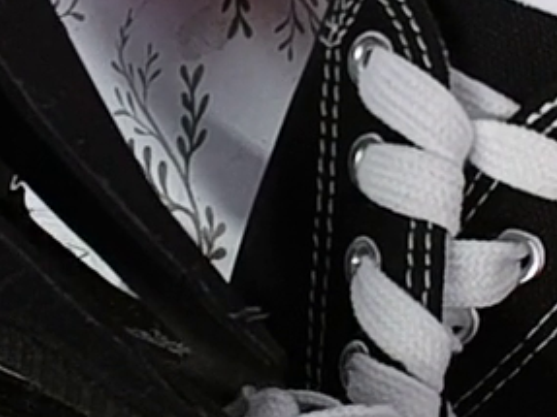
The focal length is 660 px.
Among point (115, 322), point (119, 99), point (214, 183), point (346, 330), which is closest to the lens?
point (115, 322)

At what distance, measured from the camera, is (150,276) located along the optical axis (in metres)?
0.089

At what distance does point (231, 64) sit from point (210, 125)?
17 millimetres

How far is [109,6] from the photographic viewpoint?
0.199 meters

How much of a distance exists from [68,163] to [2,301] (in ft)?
0.071

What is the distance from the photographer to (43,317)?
7.6cm

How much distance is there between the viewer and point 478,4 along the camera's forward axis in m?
0.097

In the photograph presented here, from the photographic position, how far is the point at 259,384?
3.70 inches

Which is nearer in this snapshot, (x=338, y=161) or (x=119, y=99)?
(x=338, y=161)

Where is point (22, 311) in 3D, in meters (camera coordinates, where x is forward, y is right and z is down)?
(0.075, -0.030, 0.013)

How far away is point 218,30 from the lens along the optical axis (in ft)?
0.570

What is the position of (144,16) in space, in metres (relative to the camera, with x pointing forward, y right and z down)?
(0.190, -0.041, -0.057)

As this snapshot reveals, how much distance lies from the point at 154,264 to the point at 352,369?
0.034 meters

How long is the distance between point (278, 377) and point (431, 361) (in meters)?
0.022

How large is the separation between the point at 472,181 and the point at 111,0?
0.144 m

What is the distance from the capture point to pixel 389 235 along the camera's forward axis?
99 millimetres

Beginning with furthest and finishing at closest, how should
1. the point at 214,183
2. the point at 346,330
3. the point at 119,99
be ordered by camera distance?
the point at 119,99 > the point at 214,183 > the point at 346,330

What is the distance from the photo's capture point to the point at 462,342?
106mm

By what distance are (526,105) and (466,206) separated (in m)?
0.018

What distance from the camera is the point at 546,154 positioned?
9.2cm

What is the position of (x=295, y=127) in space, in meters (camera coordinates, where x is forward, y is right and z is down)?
(0.121, 0.003, -0.015)

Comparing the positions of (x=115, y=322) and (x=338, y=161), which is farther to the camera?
(x=338, y=161)

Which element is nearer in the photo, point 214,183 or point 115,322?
point 115,322
